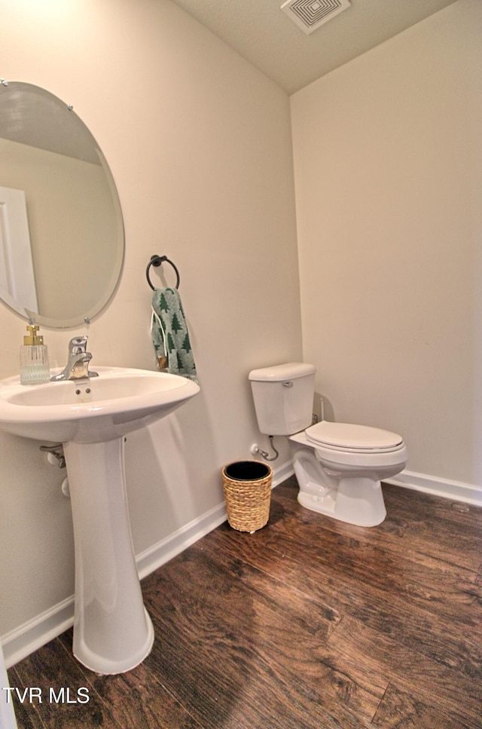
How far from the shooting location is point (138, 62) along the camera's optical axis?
1.36 meters

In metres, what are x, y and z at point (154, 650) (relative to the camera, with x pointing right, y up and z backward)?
(-0.26, -0.87, -1.07)

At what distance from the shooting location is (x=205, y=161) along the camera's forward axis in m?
1.62

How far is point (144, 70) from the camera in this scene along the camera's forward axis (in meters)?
1.38

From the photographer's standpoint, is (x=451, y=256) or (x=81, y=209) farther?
(x=451, y=256)

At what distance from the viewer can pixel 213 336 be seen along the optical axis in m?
1.68

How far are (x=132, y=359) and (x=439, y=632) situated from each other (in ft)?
4.46

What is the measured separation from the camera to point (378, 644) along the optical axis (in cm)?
105

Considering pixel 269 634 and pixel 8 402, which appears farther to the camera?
pixel 269 634

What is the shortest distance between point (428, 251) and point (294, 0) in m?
1.24

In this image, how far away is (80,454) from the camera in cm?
96

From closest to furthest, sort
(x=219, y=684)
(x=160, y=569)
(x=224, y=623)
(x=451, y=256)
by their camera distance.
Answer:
(x=219, y=684) → (x=224, y=623) → (x=160, y=569) → (x=451, y=256)

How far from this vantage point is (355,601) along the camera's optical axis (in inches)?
47.7

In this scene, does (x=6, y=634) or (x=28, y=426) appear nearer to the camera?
(x=28, y=426)

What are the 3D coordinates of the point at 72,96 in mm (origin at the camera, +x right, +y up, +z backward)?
(-566, 901, -1181)

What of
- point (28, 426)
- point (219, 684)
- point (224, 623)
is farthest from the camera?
point (224, 623)

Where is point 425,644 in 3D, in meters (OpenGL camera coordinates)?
(0.55, -0.83, -1.05)

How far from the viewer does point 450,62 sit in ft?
5.31

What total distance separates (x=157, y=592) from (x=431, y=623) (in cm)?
93

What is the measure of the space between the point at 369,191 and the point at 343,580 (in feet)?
6.17

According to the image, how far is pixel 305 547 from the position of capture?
4.95ft

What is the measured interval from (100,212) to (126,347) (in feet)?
1.61

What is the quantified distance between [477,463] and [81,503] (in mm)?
1785
